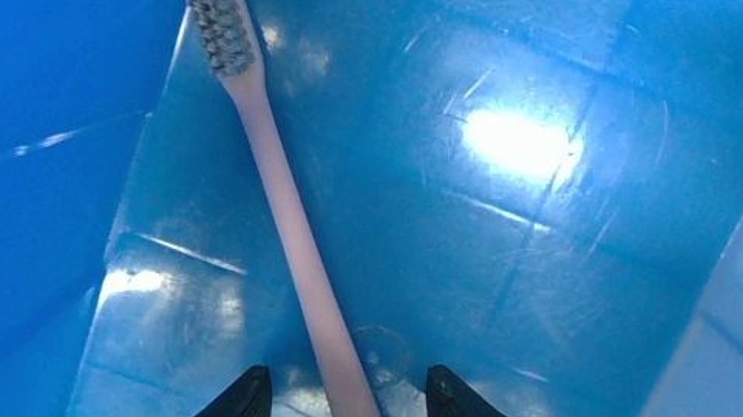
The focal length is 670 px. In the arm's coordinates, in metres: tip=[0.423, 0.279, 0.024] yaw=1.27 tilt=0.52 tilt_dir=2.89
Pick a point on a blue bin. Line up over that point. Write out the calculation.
Blue bin: pixel (635, 153)
Spot straight below the gripper: (349, 364)
Gap right in the image ≈ 0.061 m
Gap up in the image ≈ 0.047 m
Image right, in the arm's axes = (cos(yaw), sin(yaw)) = (cos(1.27), sin(1.27)) = (0.296, 0.955)
Image up, in the arm's axes = (-sin(yaw), cos(yaw)) = (-0.955, 0.296)
Move = gap right × image right + gap up × image up = 0.061 × (0.296, 0.955) + 0.047 × (-0.955, 0.296) = (-0.027, 0.072) m
New position = tip + move = (0.423, 0.279) + (-0.027, 0.072) = (0.396, 0.351) m
Length of the move = √((-0.027)² + 0.072²) = 0.077 m
Lined up to begin with (within 0.02 m)? 0.077 ≥ 0.02, so no
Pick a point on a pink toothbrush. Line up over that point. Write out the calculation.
Pink toothbrush: pixel (308, 269)
Spot straight below the gripper: (349, 364)
Gap right in the image ≈ -0.008 m
Gap up in the image ≈ 0.023 m
Image right, in the arm's axes = (cos(yaw), sin(yaw)) = (cos(1.27), sin(1.27)) = (0.296, 0.955)
Image up, in the arm's axes = (-sin(yaw), cos(yaw)) = (-0.955, 0.296)
Move = gap right × image right + gap up × image up = -0.008 × (0.296, 0.955) + 0.023 × (-0.955, 0.296) = (-0.024, -0.001) m
New position = tip + move = (0.423, 0.279) + (-0.024, -0.001) = (0.399, 0.278) m
Length of the move = √((-0.024)² + (-0.001)²) = 0.024 m
Lined up to begin with (within 0.02 m)? 0.024 ≥ 0.02, so no
